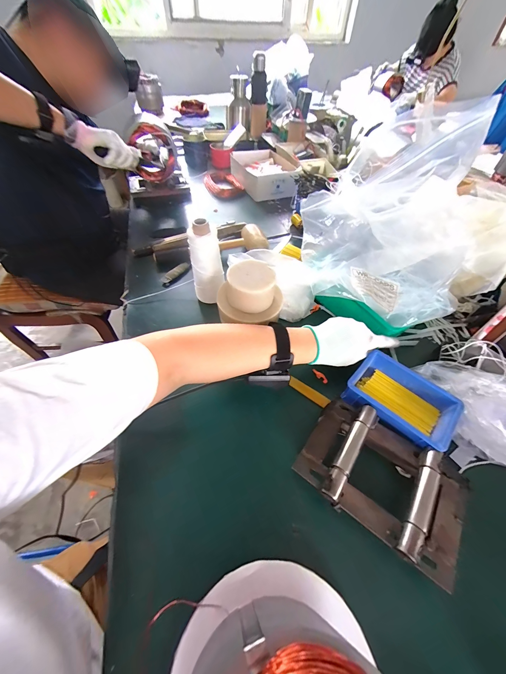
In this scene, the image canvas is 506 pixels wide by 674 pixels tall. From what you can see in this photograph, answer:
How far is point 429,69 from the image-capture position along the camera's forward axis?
142.5 cm

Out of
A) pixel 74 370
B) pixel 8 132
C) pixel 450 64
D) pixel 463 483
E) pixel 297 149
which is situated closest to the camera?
pixel 74 370

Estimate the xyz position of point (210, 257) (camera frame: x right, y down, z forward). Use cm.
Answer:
(-8.0, -14.9, 46.8)

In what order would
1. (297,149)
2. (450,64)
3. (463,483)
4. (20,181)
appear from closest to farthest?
(463,483) < (20,181) < (297,149) < (450,64)

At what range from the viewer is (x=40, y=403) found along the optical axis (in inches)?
7.41

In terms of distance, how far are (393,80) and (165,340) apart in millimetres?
2151

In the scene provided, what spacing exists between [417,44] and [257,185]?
1.467 meters

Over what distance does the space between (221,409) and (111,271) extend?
2.518 feet

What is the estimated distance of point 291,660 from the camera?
14.7cm

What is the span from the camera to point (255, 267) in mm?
394

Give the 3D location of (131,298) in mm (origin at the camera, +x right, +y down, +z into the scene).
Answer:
(-269, -85, 551)

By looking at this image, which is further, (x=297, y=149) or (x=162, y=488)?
(x=297, y=149)

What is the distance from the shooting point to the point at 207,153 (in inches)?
39.71

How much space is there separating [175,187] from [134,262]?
1.256 feet

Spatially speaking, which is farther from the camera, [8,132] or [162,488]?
[8,132]

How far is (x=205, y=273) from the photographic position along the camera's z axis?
1.611 ft

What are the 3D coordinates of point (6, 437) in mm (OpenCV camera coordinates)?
(-168, 69, 170)

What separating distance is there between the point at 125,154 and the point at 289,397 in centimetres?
67.8

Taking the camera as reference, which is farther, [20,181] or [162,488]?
[20,181]

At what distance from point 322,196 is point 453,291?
0.336 meters

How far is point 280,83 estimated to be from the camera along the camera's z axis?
3.879 feet

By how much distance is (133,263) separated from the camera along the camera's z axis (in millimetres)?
637

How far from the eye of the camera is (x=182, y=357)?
306 mm
